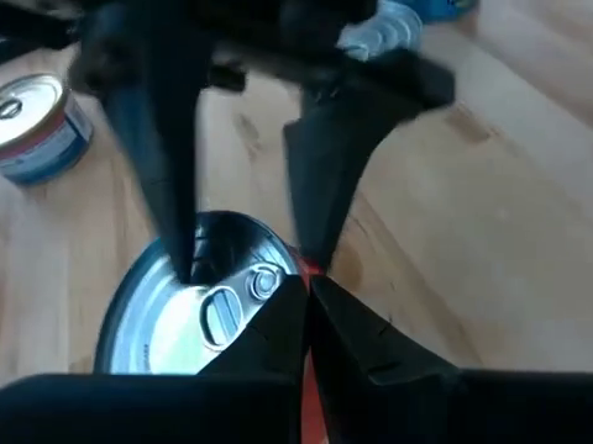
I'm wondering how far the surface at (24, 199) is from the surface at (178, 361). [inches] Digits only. 9.5
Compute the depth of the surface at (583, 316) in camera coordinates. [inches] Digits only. 6.8
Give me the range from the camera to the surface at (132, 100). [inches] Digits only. 4.8
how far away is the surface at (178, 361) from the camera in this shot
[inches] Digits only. 5.0
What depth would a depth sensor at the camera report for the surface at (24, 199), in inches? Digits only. 11.3
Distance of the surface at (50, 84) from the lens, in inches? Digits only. 11.5
